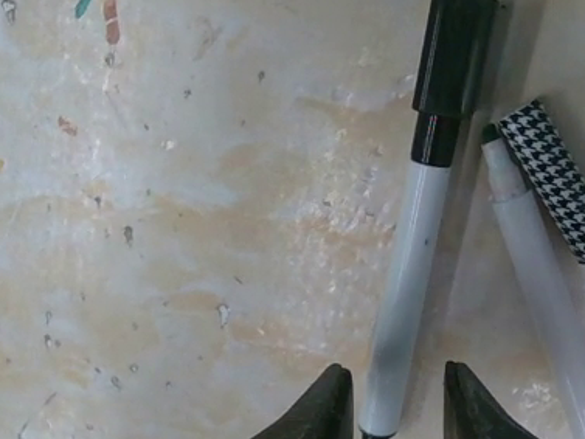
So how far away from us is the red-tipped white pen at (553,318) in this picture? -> 0.141 meters
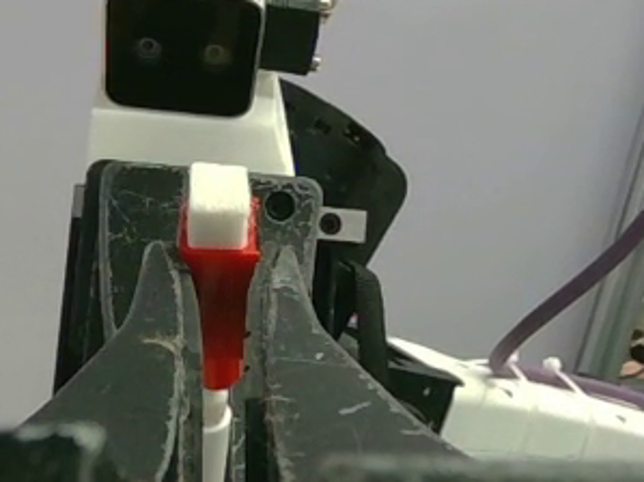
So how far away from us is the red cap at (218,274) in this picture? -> 0.140 meters
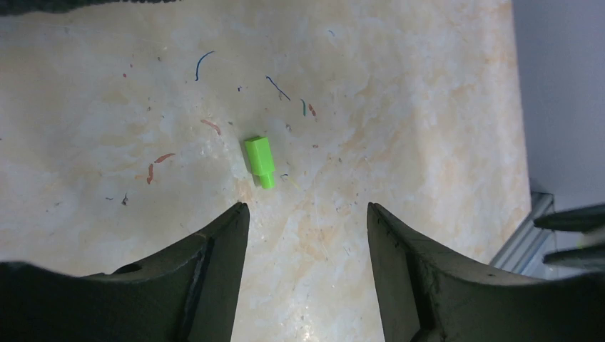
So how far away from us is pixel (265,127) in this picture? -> 0.216 meters
